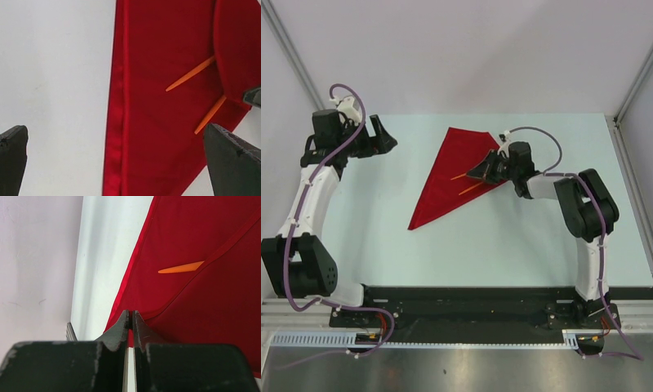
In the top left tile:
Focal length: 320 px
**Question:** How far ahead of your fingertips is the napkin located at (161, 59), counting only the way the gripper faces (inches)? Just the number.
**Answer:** 9.3

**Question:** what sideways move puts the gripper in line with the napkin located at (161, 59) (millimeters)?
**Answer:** right 62

